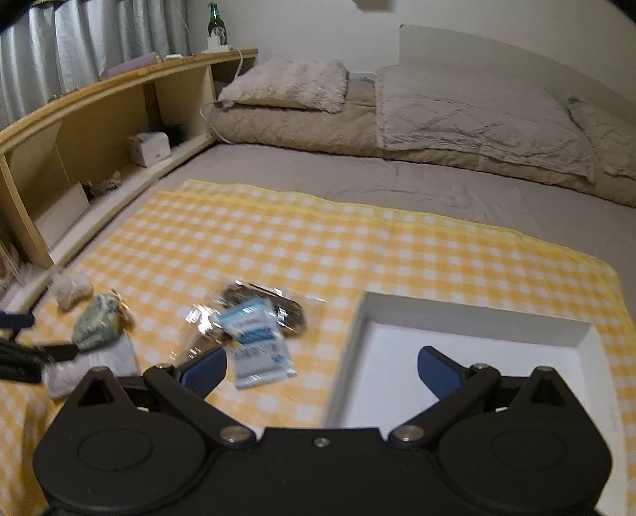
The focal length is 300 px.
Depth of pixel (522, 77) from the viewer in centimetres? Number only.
74

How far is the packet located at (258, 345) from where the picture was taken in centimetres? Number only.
32

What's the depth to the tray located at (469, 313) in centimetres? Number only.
31

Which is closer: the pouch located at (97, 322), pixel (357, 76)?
pouch located at (97, 322)

